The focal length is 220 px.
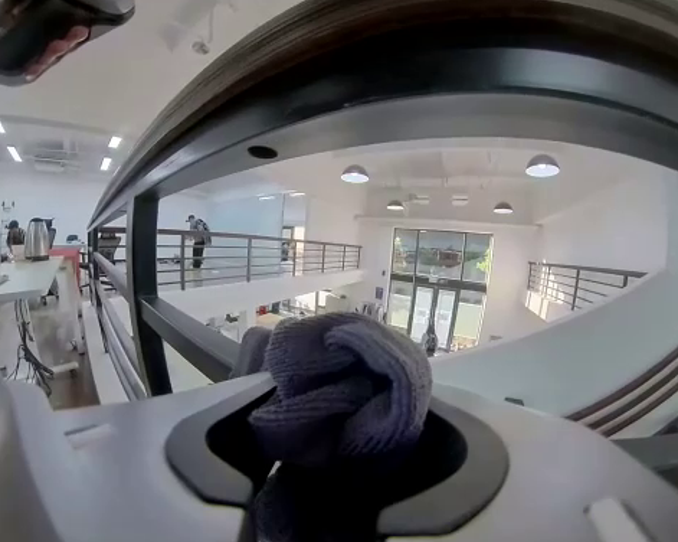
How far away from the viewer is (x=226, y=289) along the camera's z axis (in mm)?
2566

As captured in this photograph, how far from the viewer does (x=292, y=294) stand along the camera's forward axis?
3.628 metres

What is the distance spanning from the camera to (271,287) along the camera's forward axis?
3.217 m

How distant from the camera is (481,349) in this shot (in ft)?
3.235

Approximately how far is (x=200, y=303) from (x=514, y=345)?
9.356 feet

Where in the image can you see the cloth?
(340, 394)

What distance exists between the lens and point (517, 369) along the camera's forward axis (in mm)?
883

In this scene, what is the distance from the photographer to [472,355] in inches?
39.69

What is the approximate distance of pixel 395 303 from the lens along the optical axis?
5957mm

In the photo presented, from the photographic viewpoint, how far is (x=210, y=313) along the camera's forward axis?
2.352 meters

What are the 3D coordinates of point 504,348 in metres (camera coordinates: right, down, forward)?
(0.860, 0.399, 0.927)

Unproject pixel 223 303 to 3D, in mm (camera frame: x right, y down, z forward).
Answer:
(-1448, 406, 2512)
